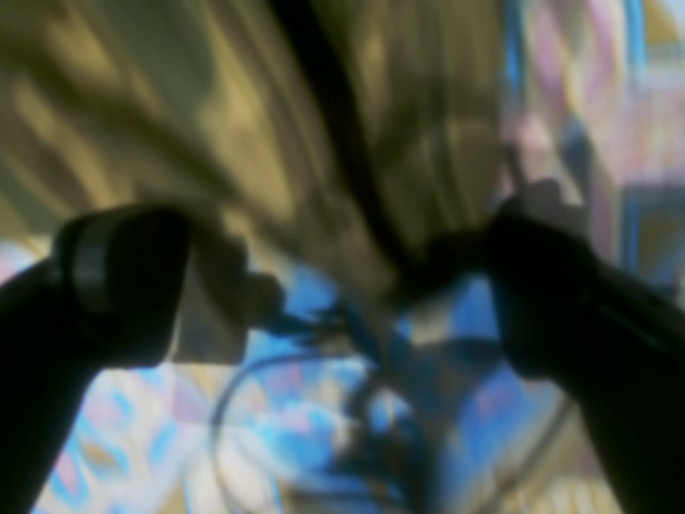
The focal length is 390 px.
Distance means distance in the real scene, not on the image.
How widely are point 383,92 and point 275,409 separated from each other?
115 mm

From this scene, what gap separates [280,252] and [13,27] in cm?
11.0

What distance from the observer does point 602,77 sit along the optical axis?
11.6cm

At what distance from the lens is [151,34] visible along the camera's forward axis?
4.63 inches

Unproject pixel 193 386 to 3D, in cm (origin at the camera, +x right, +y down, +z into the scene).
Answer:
(-5.6, 4.8, 14.3)

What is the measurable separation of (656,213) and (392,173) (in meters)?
0.083

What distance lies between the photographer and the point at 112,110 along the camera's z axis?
0.123m

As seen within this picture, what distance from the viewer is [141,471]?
153mm

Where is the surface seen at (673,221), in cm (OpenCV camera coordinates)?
(10.3, -1.1, 12.4)

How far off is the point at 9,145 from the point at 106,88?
0.035 metres

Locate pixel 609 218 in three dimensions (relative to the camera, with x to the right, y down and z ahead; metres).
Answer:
(0.083, -0.012, 0.124)

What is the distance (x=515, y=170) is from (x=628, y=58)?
4.3 centimetres

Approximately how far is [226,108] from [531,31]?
0.093 meters

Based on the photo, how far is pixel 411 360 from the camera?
0.137 metres

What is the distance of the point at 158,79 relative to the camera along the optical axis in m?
0.120

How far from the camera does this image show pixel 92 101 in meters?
0.123

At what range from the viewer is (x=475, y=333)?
0.134m

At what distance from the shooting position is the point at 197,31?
11.7 cm
